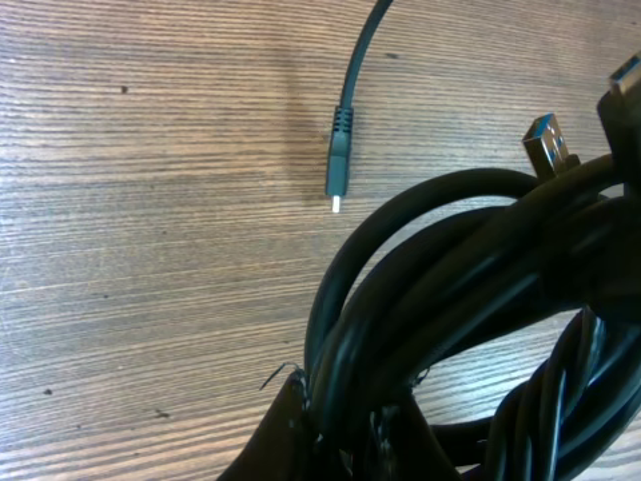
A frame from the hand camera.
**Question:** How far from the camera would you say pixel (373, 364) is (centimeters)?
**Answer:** about 7 cm

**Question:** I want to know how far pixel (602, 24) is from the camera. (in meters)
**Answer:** about 0.28 m

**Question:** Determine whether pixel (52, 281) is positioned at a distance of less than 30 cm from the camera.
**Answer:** yes

